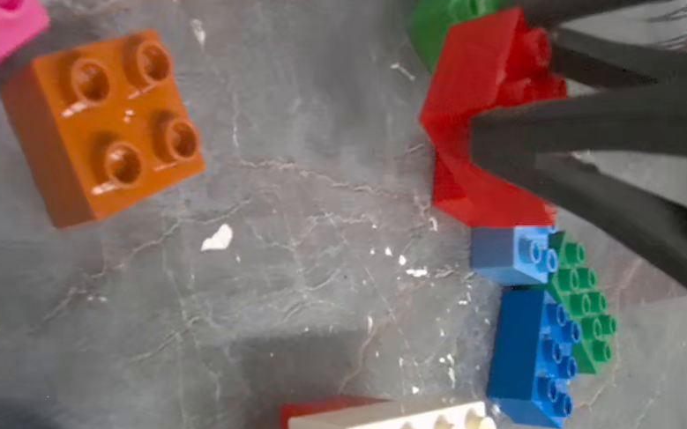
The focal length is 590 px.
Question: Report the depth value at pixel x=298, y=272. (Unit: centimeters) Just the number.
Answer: 18.3

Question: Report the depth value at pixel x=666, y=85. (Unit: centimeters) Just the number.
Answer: 13.2

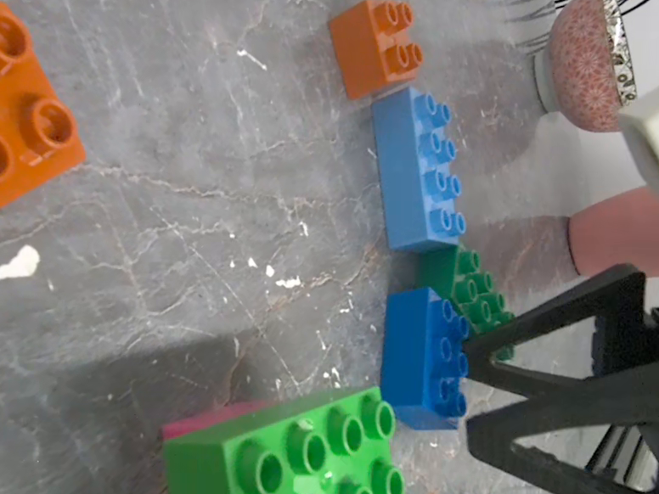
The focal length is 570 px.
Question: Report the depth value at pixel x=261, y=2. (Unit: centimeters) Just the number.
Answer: 21.6

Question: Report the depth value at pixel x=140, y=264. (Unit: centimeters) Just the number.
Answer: 14.4

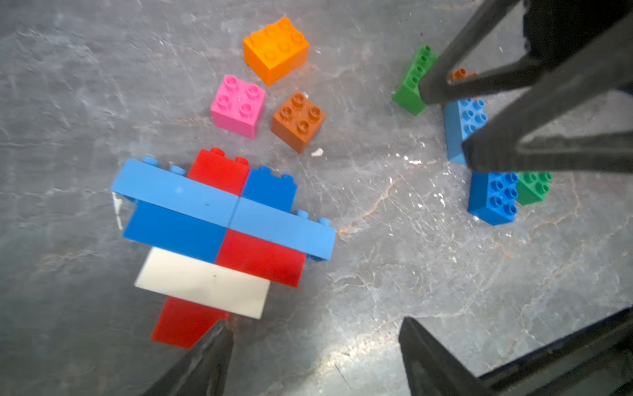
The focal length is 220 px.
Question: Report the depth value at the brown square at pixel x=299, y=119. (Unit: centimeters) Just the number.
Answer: 17.4

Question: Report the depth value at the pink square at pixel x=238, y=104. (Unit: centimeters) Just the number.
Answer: 16.3

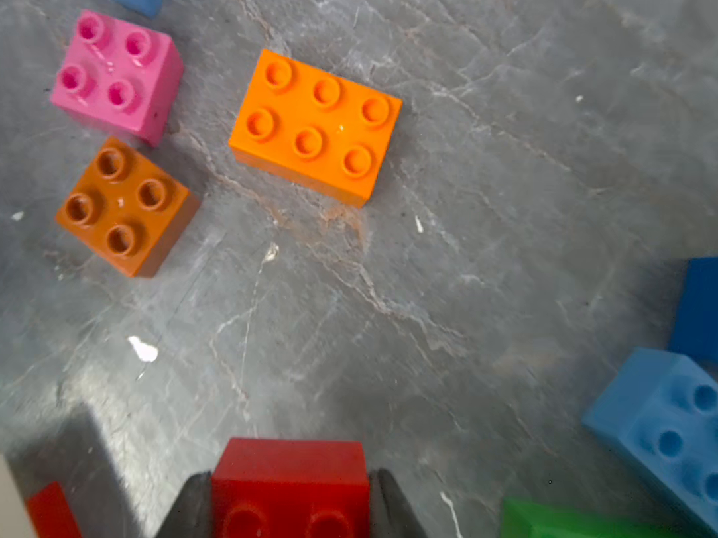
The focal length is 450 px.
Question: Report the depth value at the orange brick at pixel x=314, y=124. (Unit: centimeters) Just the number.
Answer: 13.9

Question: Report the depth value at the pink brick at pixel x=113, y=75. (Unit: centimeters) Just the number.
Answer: 13.1

